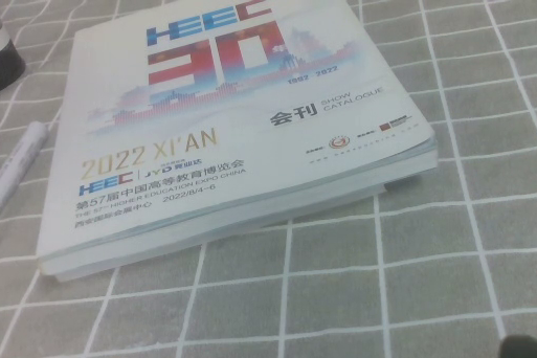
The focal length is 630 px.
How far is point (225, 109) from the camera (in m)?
0.375
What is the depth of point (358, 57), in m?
0.387
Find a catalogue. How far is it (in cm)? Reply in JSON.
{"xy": [229, 115], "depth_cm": 36.9}
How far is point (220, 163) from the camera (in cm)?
33.9
